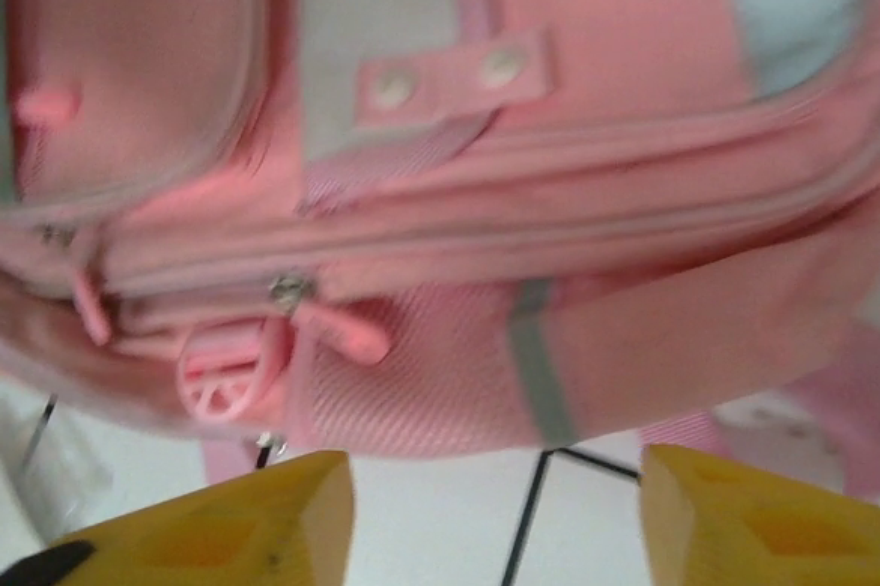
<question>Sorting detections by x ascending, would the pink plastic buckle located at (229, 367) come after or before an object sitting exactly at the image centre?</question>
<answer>before</answer>
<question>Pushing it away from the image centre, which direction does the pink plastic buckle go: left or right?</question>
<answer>left</answer>
